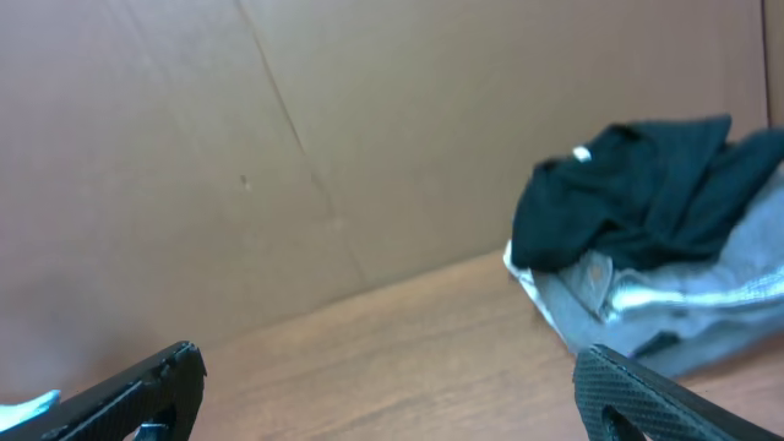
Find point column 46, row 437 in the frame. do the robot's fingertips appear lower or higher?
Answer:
higher
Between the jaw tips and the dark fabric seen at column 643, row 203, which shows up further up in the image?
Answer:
the dark fabric seen at column 643, row 203
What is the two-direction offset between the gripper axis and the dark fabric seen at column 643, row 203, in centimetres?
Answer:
right: 25.0 cm, then down: 7.7 cm
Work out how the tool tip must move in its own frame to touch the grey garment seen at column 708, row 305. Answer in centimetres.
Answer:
right: 26.3 cm, then down: 12.9 cm, then forward: 19.6 cm
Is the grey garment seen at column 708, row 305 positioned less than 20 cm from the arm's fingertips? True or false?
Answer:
false
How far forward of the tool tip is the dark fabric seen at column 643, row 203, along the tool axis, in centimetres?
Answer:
29.0 cm
